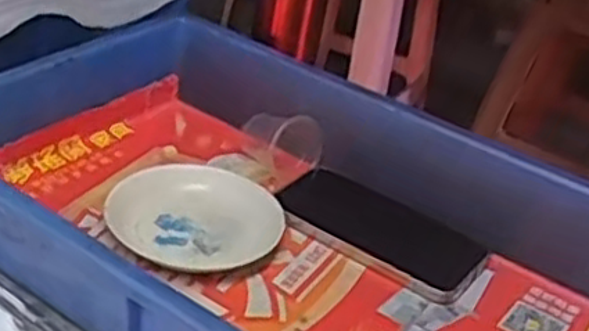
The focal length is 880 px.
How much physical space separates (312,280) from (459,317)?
0.307 feet

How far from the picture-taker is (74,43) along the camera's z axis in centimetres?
63.8

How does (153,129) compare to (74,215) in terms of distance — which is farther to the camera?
(153,129)

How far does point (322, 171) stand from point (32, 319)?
0.819ft

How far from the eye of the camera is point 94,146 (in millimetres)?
669

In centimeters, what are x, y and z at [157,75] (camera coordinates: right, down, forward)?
(-11.3, -7.4, 72.3)

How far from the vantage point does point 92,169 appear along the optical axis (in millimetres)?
647

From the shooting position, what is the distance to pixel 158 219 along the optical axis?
0.592m

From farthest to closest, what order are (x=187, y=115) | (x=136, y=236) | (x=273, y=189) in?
(x=187, y=115) → (x=273, y=189) → (x=136, y=236)

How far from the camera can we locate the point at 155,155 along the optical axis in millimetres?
660

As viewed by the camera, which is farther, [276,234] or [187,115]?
[187,115]

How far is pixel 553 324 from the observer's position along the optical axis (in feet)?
1.850

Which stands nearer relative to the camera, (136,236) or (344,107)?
(136,236)

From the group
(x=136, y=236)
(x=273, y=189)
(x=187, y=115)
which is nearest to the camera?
(x=136, y=236)

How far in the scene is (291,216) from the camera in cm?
61.1

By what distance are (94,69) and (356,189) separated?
21.5 cm

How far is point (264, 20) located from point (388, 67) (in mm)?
1196

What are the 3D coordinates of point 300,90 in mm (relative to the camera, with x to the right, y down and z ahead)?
(4, -56, 673)

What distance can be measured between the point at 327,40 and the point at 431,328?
1.395 meters

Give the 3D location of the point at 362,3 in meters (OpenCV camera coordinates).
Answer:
(0.129, -0.314, 1.764)

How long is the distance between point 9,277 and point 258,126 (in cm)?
23.5

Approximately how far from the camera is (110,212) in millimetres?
571

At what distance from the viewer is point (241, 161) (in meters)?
0.664
